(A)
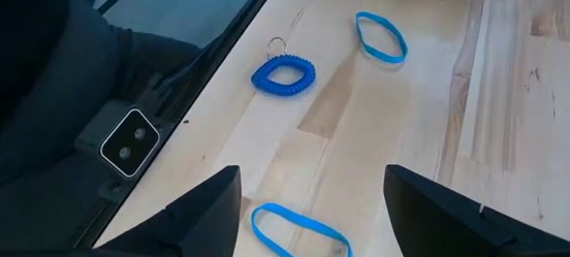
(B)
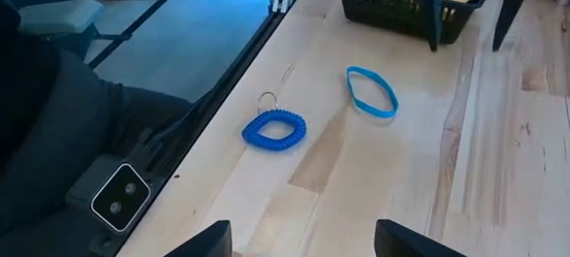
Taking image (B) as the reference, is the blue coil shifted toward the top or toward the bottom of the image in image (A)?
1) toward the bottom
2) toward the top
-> 2)
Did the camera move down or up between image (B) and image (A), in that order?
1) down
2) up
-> 1)
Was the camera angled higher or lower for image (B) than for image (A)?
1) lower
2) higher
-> 2)
